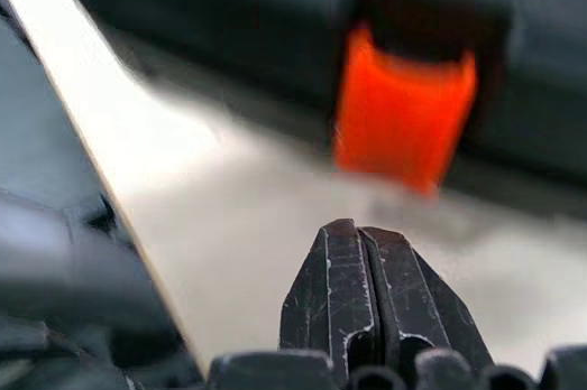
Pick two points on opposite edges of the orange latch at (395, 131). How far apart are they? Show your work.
Real size ~ 3.0 cm
Edges: (384, 175), (413, 62)
Apparent size = sqrt((413 - 384)**2 + (175 - 62)**2) = 117 px
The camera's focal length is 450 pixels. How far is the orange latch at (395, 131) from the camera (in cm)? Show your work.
Depth = focal length * real size / apparent size = 450 * 3.0 / 117 = 11.5 cm
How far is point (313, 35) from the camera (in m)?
0.11
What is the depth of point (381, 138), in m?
0.11
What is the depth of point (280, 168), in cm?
15.0
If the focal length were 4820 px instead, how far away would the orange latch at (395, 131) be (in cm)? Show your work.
Depth = focal length * real size / apparent size = 4820 * 3.0 / 117 = 123.6 cm
